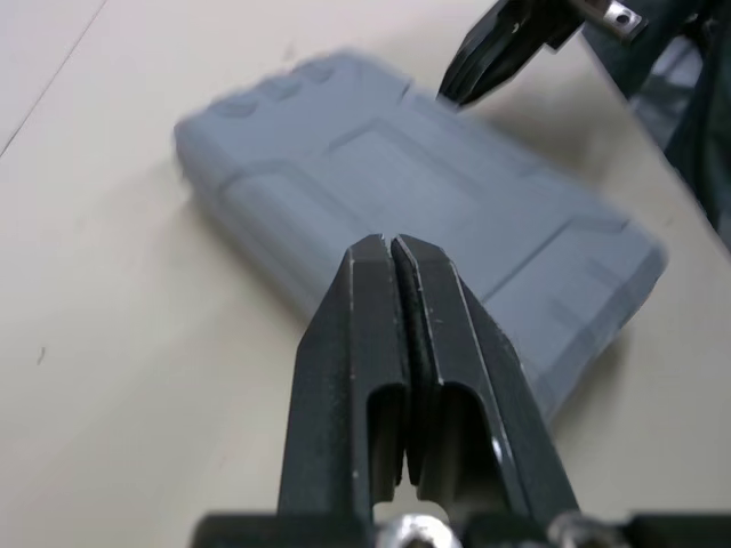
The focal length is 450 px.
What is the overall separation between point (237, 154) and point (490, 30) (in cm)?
16.3

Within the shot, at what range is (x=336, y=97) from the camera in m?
0.225

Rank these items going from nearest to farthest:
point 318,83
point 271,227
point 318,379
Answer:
point 318,379, point 271,227, point 318,83

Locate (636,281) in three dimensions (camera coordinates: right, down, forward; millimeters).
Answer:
(101, 3, 165)

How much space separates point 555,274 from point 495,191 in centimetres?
4.7

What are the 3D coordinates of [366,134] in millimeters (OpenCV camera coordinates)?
(0, -64, 205)

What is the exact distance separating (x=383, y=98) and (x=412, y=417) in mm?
197

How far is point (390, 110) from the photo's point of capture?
0.220m

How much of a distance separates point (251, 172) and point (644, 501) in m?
0.193

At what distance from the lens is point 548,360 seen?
0.138 m

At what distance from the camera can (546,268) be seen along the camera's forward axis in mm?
159

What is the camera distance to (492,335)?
6.5 centimetres

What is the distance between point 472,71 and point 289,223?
0.162 metres

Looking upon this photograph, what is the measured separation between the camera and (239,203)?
0.587ft

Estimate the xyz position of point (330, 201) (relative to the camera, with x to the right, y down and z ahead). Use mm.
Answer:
(-13, -28, 173)

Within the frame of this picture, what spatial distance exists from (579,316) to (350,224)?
0.085m

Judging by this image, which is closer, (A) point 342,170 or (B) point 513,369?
(B) point 513,369

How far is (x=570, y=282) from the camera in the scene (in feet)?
0.513

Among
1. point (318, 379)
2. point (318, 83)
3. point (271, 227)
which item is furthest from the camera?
point (318, 83)

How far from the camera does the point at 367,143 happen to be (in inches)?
7.89

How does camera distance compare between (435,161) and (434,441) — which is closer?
(434,441)

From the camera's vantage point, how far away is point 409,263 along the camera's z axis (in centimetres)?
7.6
